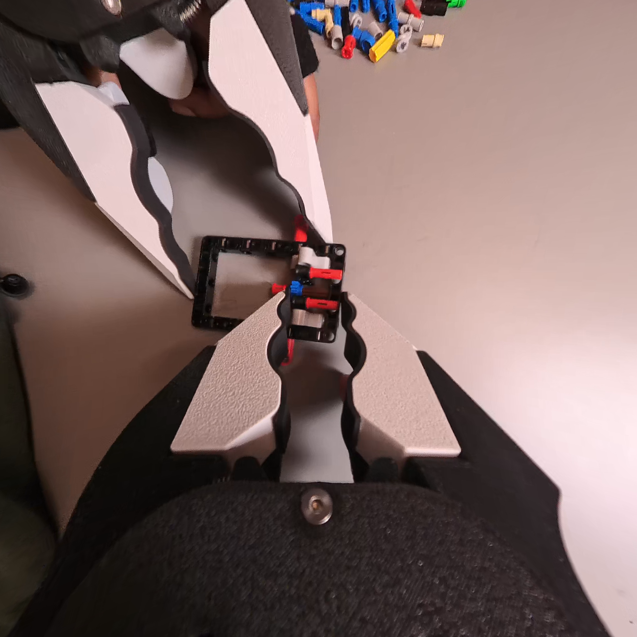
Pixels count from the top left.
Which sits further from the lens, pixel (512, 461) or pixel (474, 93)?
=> Pixel (474, 93) is more distant.
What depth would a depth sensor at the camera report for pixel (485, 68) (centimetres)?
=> Its depth is about 16.1 cm.
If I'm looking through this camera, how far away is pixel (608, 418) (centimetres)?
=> It's about 13.9 cm away.
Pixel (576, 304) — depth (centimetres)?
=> Roughly 14.5 cm.
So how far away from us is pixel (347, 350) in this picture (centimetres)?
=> Maybe 11.2 cm.
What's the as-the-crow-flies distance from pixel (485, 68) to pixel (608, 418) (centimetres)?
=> Roughly 21.0 cm.
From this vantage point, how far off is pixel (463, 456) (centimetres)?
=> About 6.2 cm from the camera.
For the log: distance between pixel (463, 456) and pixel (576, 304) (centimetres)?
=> Roughly 14.1 cm in a straight line.
